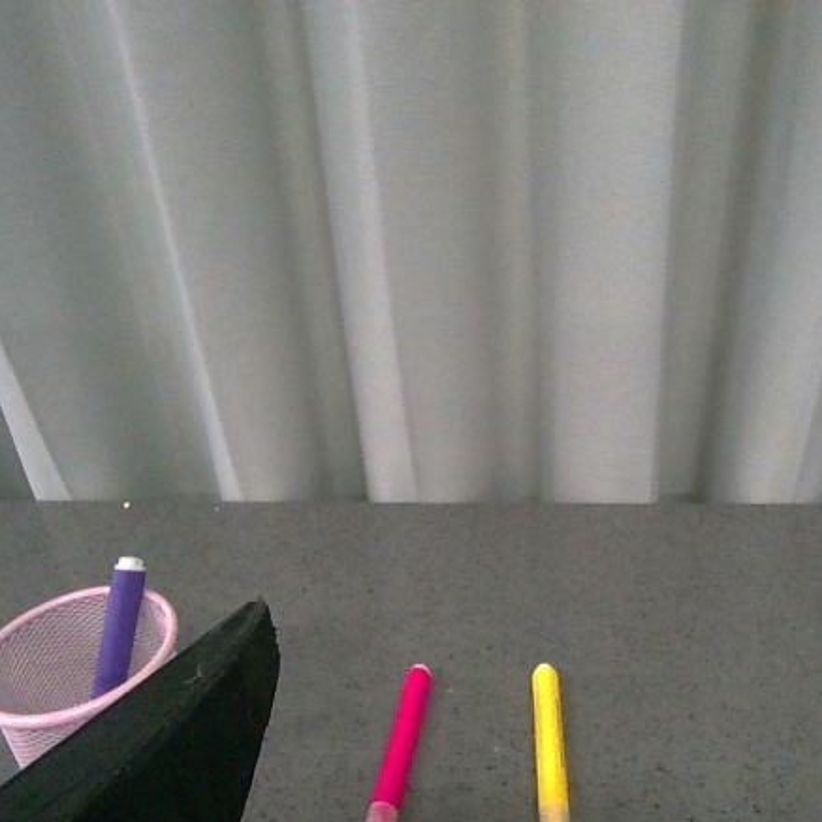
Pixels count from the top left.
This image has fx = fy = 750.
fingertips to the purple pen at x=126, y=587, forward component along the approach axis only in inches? 8.2
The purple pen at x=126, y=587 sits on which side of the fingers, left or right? left
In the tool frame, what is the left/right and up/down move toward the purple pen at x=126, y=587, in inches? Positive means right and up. -7.7, -6.6
